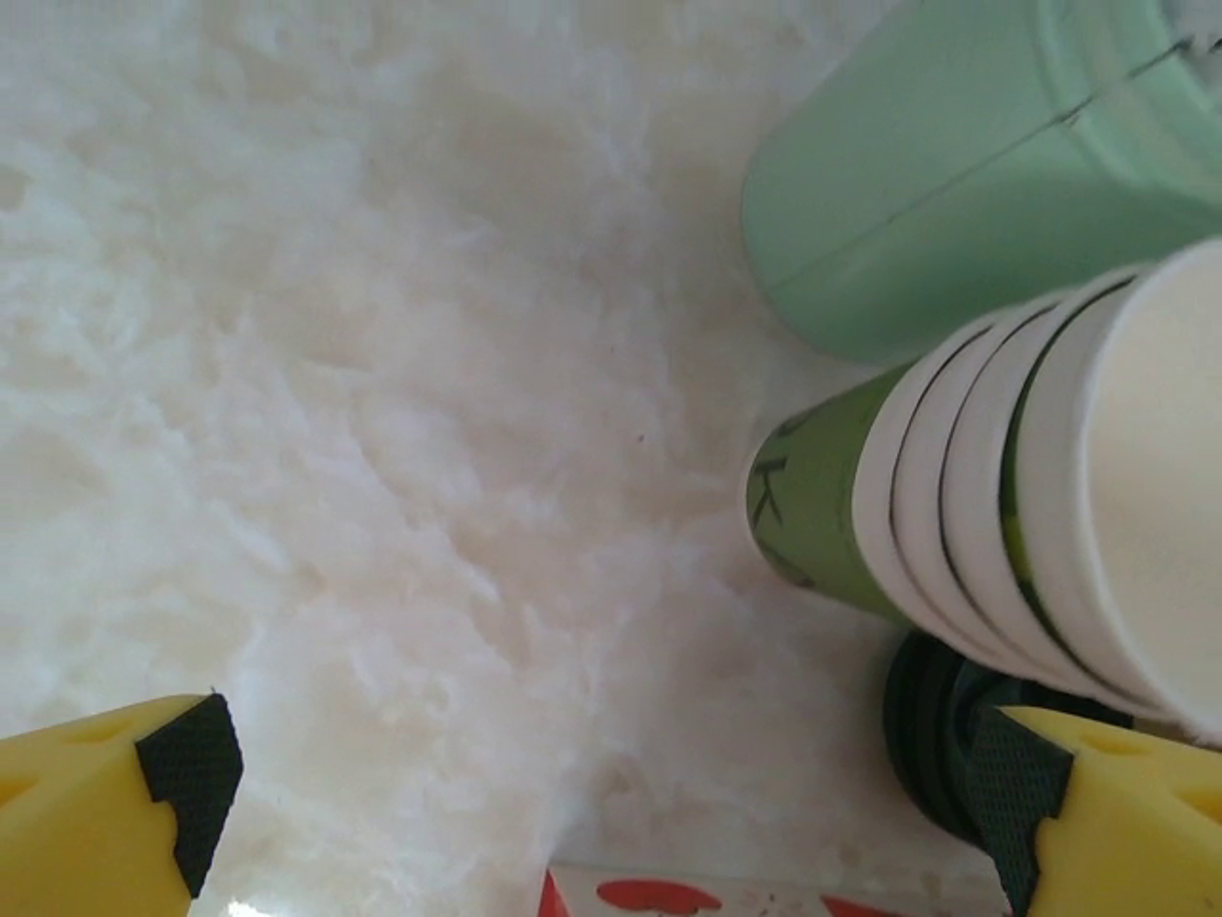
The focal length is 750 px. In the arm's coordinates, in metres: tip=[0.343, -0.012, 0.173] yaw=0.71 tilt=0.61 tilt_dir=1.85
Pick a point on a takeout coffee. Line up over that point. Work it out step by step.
Takeout coffee: pixel (930, 717)
Where the gripper would land: (465, 614)
Error right in the image ≈ 0.150 m
Error up in the image ≈ -0.034 m
Image right, in the arm's axes = (cos(yaw), sin(yaw)) = (cos(0.71), sin(0.71)) = (0.758, 0.652)
Image up, in the arm's axes = (-sin(yaw), cos(yaw)) = (-0.652, 0.758)
Move = error right × image right + error up × image up = 0.150 × (0.758, 0.652) + (-0.034) × (-0.652, 0.758) = (0.136, 0.072) m
New position = tip + move = (0.343, -0.012) + (0.136, 0.072) = (0.479, 0.060) m
Length of the move = √(0.136² + 0.072²) = 0.154 m
Lined up before the move (within 0.02 m)? 0.154 ≥ 0.02, so no
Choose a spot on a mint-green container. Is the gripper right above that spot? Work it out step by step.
Mint-green container: pixel (917, 172)
Where the gripper would land: (465, 614)
Error right in the image ≈ 0.099 m
Error up in the image ≈ 0.117 m
Image right, in the arm's axes = (cos(yaw), sin(yaw)) = (cos(0.71), sin(0.71)) = (0.758, 0.652)
Image up, in the arm's axes = (-sin(yaw), cos(yaw)) = (-0.652, 0.758)
Move = error right × image right + error up × image up = 0.099 × (0.758, 0.652) + 0.117 × (-0.652, 0.758) = (-0.001, 0.153) m
New position = tip + move = (0.343, -0.012) + (-0.001, 0.153) = (0.342, 0.141) m
Length of the move = √((-0.001)² + 0.153²) = 0.153 m
Lined up (within 0.02 m)? 0.153 ≥ 0.02, so no
